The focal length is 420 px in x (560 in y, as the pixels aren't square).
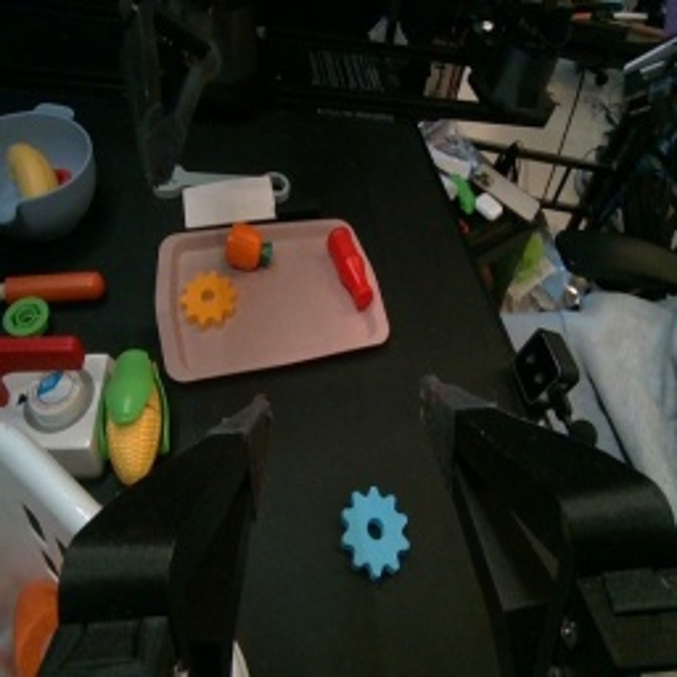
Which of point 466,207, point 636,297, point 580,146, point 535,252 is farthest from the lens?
point 580,146

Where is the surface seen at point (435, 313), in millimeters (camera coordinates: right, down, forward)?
(108, -24, 471)

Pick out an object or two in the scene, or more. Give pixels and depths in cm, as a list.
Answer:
- blue bowl (67,207): 41.8 cm
- blue gear (374,532): 32.9 cm
- yellow gear (207,300): 42.7 cm
- pink tray (292,331): 42.3 cm

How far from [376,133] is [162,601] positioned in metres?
0.653

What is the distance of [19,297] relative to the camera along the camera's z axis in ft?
1.264

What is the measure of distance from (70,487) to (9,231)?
0.997ft

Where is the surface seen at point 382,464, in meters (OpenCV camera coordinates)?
(0.037, 0.081, 0.364)

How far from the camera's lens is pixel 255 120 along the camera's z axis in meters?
0.617

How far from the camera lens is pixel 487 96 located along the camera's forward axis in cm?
80.1

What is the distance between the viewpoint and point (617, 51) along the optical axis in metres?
1.043

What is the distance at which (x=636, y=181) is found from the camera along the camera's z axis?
161.1 centimetres

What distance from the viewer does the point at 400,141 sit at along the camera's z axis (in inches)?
25.65

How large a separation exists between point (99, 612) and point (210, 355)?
0.337 metres

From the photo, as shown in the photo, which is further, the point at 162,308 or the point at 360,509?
the point at 162,308

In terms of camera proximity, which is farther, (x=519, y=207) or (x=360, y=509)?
(x=519, y=207)

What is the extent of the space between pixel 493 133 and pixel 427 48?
0.486m

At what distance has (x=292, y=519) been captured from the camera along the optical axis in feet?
1.075

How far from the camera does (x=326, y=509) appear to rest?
336 mm
